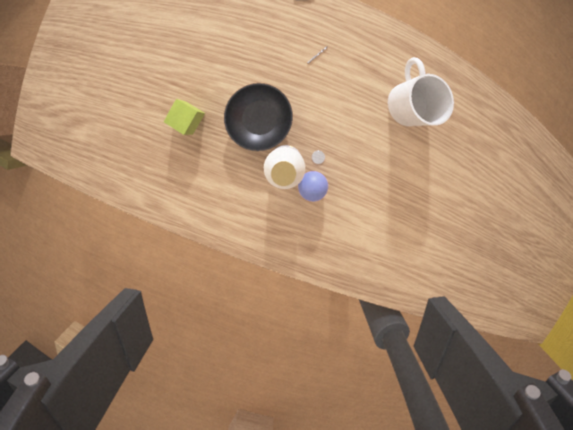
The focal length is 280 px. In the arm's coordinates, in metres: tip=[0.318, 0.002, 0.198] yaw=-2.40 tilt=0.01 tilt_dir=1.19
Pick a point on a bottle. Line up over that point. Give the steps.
Bottle: at (284, 167)
Going straight down, the gripper lands at: (289, 185)
Offset right in the picture ≈ -0.006 m
Offset up in the picture ≈ 0.027 m
Picture right, in the arm's axes = (cos(yaw), sin(yaw)) = (cos(-2.40), sin(-2.40)) = (-0.737, -0.675)
Picture up, in the arm's axes = (-sin(yaw), cos(yaw)) = (0.675, -0.737)
Move = offset right × picture right + offset up × picture up = -0.006 × (-0.737, -0.675) + 0.027 × (0.675, -0.737) = (0.023, -0.016) m
Goal = tip + move = (0.318, 0.002) + (0.023, -0.016) = (0.341, -0.014) m
Length of the move = √(0.023² + (-0.016)²) = 0.028 m
Lined up already (within 0.02 m)? 0.028 ≥ 0.02, so no
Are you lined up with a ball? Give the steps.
Ball: at (313, 186)
Going straight down, the gripper lands at: (289, 185)
Offset right in the picture ≈ 0.040 m
Offset up in the picture ≈ -0.015 m
Picture right, in the arm's axes = (cos(yaw), sin(yaw)) = (cos(-2.40), sin(-2.40)) = (-0.737, -0.675)
Picture up, in the arm's axes = (-sin(yaw), cos(yaw)) = (0.675, -0.737)
Move = offset right × picture right + offset up × picture up = 0.040 × (-0.737, -0.675) + (-0.015) × (0.675, -0.737) = (-0.040, -0.016) m
Goal = tip + move = (0.318, 0.002) + (-0.040, -0.016) = (0.278, -0.014) m
Length of the move = √((-0.040)² + (-0.016)²) = 0.043 m
Lined up (within 0.02 m)? 0.043 ≥ 0.02, so no
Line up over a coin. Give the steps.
Coin: at (318, 157)
Going straight down, the gripper lands at: (289, 185)
Offset right in the picture ≈ 0.050 m
Offset up in the picture ≈ 0.030 m
Picture right, in the arm's axes = (cos(yaw), sin(yaw)) = (cos(-2.40), sin(-2.40)) = (-0.737, -0.675)
Picture up, in the arm's axes = (-sin(yaw), cos(yaw)) = (0.675, -0.737)
Move = offset right × picture right + offset up × picture up = 0.050 × (-0.737, -0.675) + 0.030 × (0.675, -0.737) = (-0.017, -0.056) m
Goal = tip + move = (0.318, 0.002) + (-0.017, -0.056) = (0.301, -0.054) m
Length of the move = √((-0.017)² + (-0.056)²) = 0.059 m
Lined up already (within 0.02 m)? 0.059 ≥ 0.02, so no
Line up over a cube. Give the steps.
Cube: at (183, 117)
Going straight down, the gripper lands at: (289, 185)
Offset right in the picture ≈ -0.181 m
Offset up in the picture ≈ 0.100 m
Picture right, in the arm's axes = (cos(yaw), sin(yaw)) = (cos(-2.40), sin(-2.40)) = (-0.737, -0.675)
Picture up, in the arm's axes = (-sin(yaw), cos(yaw)) = (0.675, -0.737)
Move = offset right × picture right + offset up × picture up = -0.181 × (-0.737, -0.675) + 0.100 × (0.675, -0.737) = (0.201, 0.048) m
Goal = tip + move = (0.318, 0.002) + (0.201, 0.048) = (0.519, 0.050) m
Length of the move = √(0.201² + 0.048²) = 0.207 m
Lined up already (within 0.02 m)? 0.207 ≥ 0.02, so no
